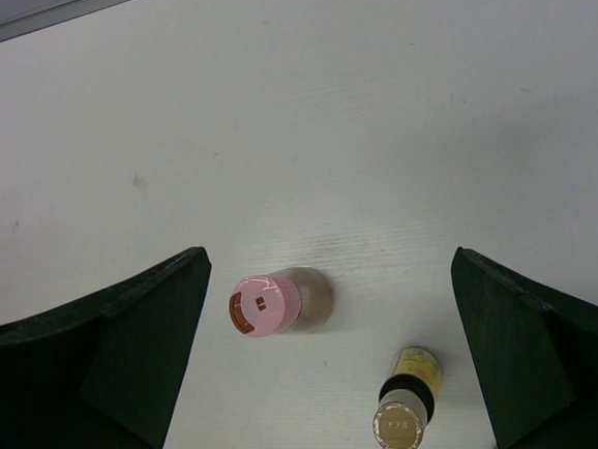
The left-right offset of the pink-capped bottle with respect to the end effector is 3 centimetres left.
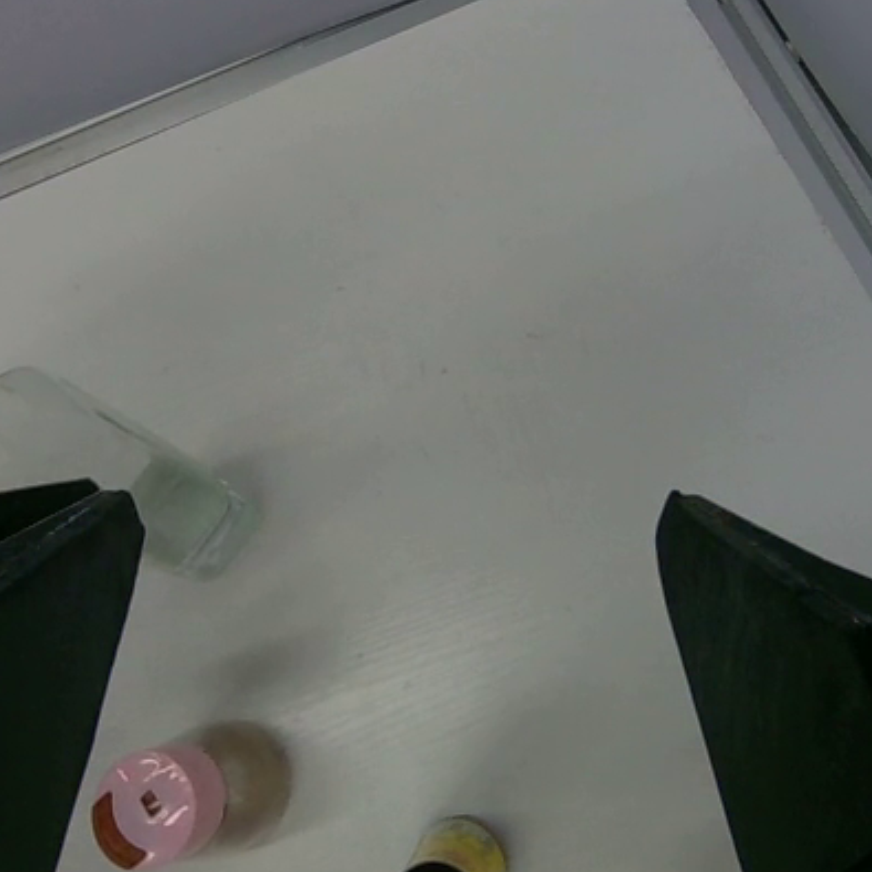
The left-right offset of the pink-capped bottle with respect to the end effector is 8 centimetres left.
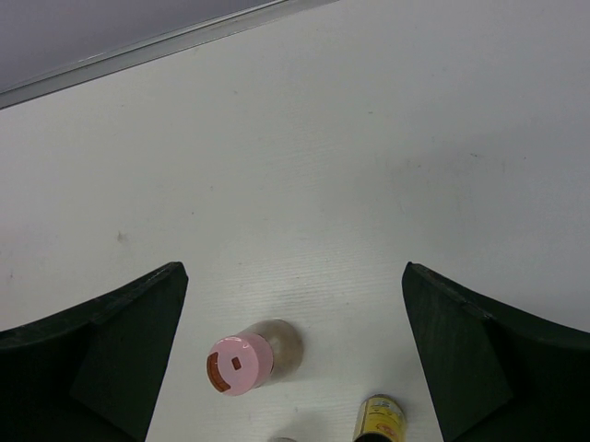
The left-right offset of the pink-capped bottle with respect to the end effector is 3 centimetres left.
